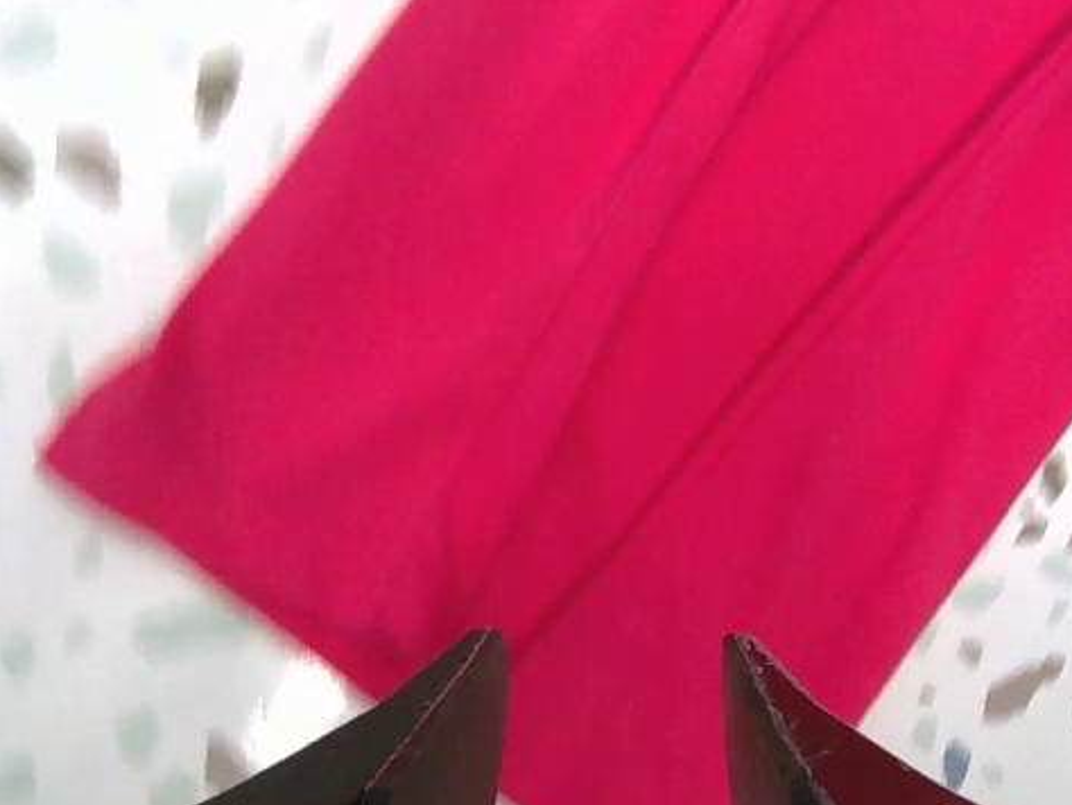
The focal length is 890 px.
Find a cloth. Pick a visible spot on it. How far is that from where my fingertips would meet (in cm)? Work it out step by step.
Where the fingertips would meet: at (612, 650), depth ≈ 14.8 cm
Cloth: at (663, 315), depth ≈ 26.1 cm
Forward = object depth - fingertip depth = 26.1 - 14.8 = 11.3 cm
Right of the fingertips ≈ 0.9 cm
Down from the fingertips ≈ -8.0 cm
Total distance = sqrt(forward^2 + right^2 + down^2) = sqrt(11.3^2 + 0.9^2 + (-8.0)^2) = 13.9 cm
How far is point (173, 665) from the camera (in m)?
0.24
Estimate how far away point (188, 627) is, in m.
0.24
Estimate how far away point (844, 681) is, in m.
0.27
